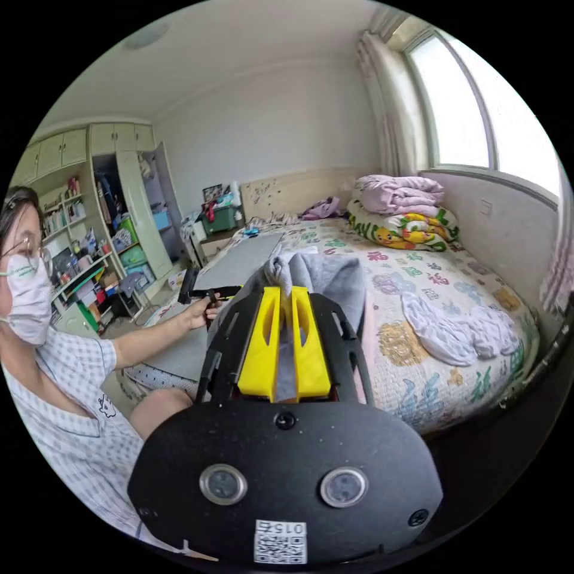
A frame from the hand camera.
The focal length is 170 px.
Depth estimate for point (x=356, y=146), please. Tell me briefly.
1.79 m from the camera.
Point (x=259, y=180) or point (x=381, y=290): which one is farther away from the camera? Answer in a sentence.
It's point (x=259, y=180).
What depth would a depth sensor at the camera report for point (x=179, y=209)? Tell me briefly.
2.52 m, roughly.
Looking at this photo, what's the depth of point (x=354, y=174)? Answer in a sentence.
I'd estimate 2.04 m.
Quick one: depth of point (x=237, y=198)? Answer in a sentence.
It's 2.34 m away.
Give an estimate of the distance between point (x=381, y=290) and point (x=179, y=209). Tell me briefly.
Just about 3.38 m.
Checking: how far is point (x=314, y=223) from my camera right now? Answer in a sentence.
It's roughly 1.96 m from the lens.
